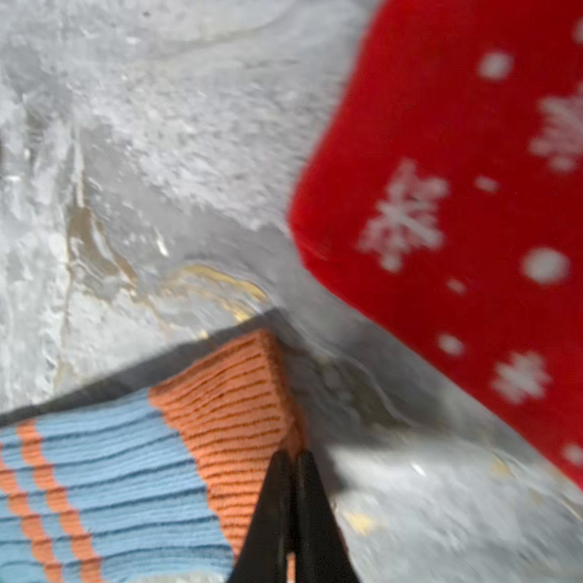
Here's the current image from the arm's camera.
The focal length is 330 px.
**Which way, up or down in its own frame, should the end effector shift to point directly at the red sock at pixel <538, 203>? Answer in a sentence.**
In the gripper frame, the vertical direction toward the red sock at pixel <538, 203> is up.

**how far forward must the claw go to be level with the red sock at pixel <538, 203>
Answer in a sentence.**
Only counting the approach direction, the red sock at pixel <538, 203> is forward of the fingertip plane by 1.4 centimetres.

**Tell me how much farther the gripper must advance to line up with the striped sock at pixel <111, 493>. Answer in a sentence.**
The striped sock at pixel <111, 493> lies ahead of the gripper tips, along the gripper axis, by 1.5 centimetres.

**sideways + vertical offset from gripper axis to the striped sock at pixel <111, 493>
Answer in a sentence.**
To line the gripper up with the striped sock at pixel <111, 493> in its own frame, it should move 7.0 centimetres left and 3.2 centimetres down.

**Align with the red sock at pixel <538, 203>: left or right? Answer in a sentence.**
With respect to the fingers, the red sock at pixel <538, 203> is located on the right.

